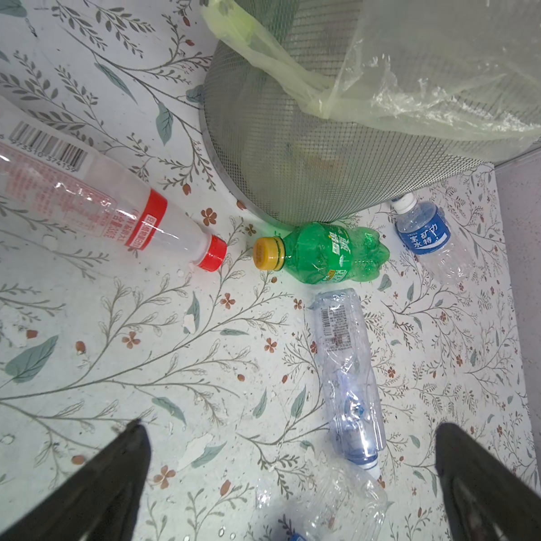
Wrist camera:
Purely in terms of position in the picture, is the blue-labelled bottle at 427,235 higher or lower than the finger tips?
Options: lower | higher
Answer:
higher
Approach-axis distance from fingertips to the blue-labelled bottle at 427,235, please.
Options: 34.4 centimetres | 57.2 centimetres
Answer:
34.4 centimetres
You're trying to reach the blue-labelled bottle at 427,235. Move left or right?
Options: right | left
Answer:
right
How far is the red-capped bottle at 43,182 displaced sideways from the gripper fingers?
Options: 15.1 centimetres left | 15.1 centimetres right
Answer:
15.1 centimetres left
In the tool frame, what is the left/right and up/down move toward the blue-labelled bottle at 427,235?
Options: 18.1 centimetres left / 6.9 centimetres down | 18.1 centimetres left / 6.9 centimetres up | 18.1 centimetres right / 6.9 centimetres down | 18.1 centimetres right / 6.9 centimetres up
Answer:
18.1 centimetres right / 6.9 centimetres down
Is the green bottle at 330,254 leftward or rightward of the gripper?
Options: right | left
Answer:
right
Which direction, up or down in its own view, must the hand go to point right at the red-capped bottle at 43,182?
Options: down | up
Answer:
up
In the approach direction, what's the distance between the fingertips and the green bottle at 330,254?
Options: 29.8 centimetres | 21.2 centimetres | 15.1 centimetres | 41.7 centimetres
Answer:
21.2 centimetres
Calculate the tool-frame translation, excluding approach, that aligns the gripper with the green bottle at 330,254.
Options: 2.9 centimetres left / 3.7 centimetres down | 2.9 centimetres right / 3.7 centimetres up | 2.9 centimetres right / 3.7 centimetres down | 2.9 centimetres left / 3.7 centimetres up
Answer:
2.9 centimetres right / 3.7 centimetres down
